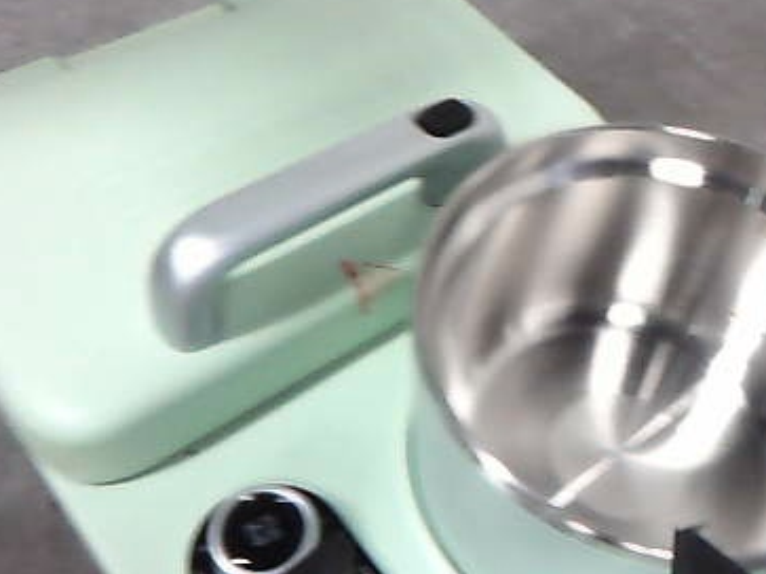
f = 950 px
Question: If the lid at 32,203 and the chrome handle at 435,144 were packed into a tray keeping their left-to-right order from the photo, which end would the lid at 32,203 go in, left or right?
Answer: Left

Question: From the camera's view, can you rule out the lid at 32,203 being to the left of the chrome handle at 435,144?
Answer: No

